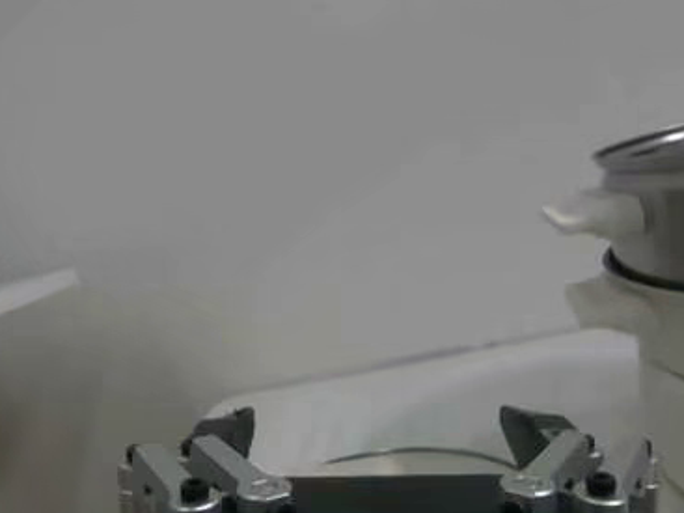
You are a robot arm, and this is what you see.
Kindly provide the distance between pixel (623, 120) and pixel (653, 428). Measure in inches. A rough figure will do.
16

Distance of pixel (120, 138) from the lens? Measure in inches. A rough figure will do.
30

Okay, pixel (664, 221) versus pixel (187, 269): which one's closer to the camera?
pixel (664, 221)

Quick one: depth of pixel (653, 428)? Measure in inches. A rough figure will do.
16

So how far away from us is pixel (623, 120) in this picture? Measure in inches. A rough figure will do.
27

